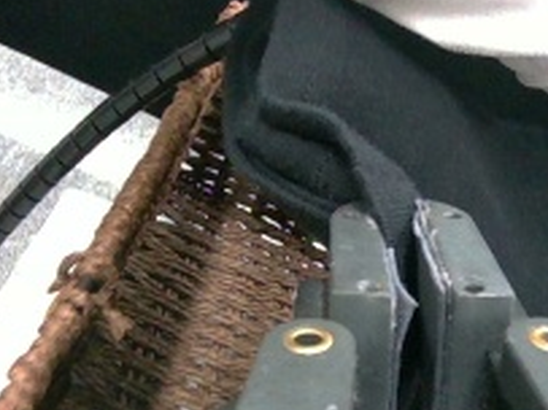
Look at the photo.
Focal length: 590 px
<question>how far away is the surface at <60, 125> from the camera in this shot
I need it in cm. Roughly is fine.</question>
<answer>123 cm</answer>
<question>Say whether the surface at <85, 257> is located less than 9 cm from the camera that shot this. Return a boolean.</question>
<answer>False</answer>
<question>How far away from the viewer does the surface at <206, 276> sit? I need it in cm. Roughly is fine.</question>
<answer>30 cm</answer>
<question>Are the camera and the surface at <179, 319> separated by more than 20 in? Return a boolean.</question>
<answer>False</answer>
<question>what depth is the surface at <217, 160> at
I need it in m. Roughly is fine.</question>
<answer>0.33 m</answer>
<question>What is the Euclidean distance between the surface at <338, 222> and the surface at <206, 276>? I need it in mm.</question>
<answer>204 mm</answer>
